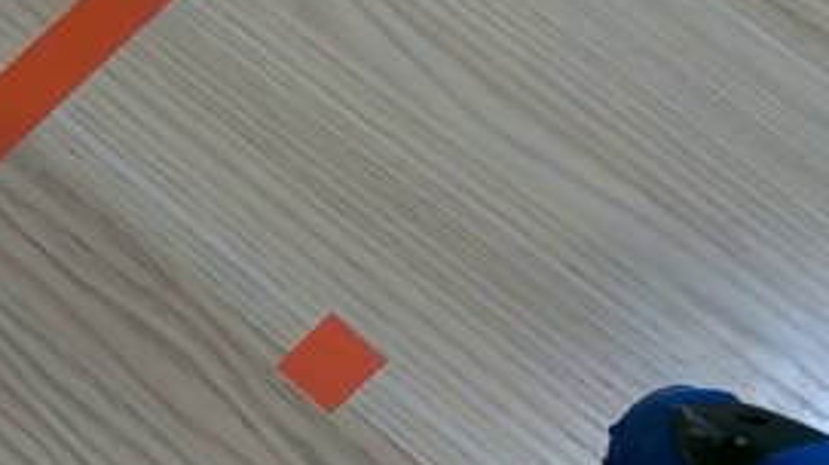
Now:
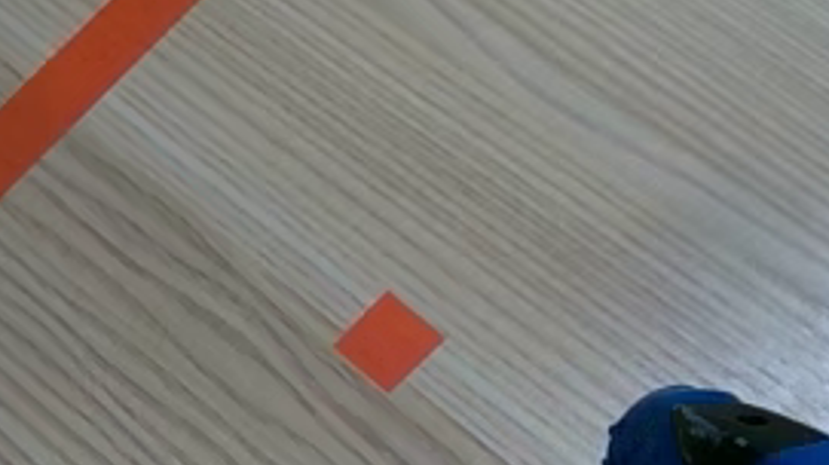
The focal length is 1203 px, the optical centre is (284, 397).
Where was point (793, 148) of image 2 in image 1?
[728, 182]
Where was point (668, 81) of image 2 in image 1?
[608, 113]
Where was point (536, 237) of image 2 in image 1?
[478, 263]
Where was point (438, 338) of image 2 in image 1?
[381, 360]
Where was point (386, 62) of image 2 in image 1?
[334, 87]
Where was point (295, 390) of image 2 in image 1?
[237, 409]
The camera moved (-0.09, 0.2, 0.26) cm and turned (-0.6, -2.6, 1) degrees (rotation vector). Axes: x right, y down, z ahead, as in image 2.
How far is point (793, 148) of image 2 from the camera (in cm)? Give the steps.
In image 1: (728, 182)
Lens distortion: small
Without the rotation = (728, 182) rotated by (0.6, 2.6, -1) degrees = (788, 157)
Parallax in y = 157 − 148 = 9 px, too small to triangulate
Depth by eye ≈ 30.1 cm
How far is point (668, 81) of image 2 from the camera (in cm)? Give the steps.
In image 1: (608, 113)
Lens distortion: small
Without the rotation = (608, 113) rotated by (0.6, 2.6, -1) degrees = (663, 90)
Parallax in y = 90 − 81 = 9 px, too small to triangulate
Depth by eye ≈ 31.0 cm
